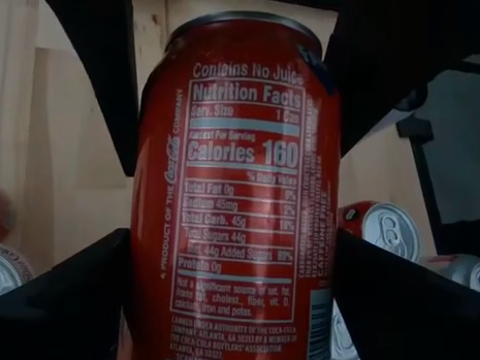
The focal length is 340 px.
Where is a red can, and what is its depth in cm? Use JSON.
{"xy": [235, 187], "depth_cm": 7.7}
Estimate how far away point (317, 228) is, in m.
0.081
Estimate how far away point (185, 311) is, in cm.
7.6
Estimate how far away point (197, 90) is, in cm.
8.2
